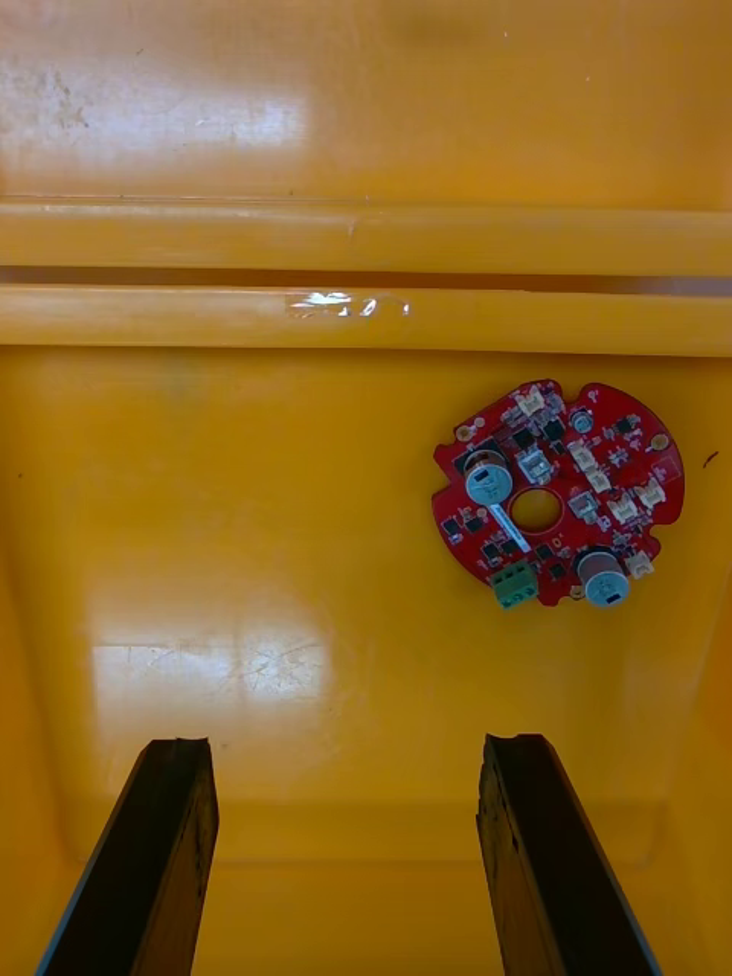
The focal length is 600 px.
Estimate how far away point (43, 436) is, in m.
0.228
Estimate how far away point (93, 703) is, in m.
0.271
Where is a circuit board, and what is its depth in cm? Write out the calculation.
Location: (609, 468)
Edges: (435, 494), (683, 490)
Size in the image = √((683 - 435)² + (494 - 490)²) = 248 px
True size ≈ 9.0 cm
Depth = focal length × true size / size in the image = 600 × 9.0 / 248 = 21.8 cm
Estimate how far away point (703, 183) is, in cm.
19.7
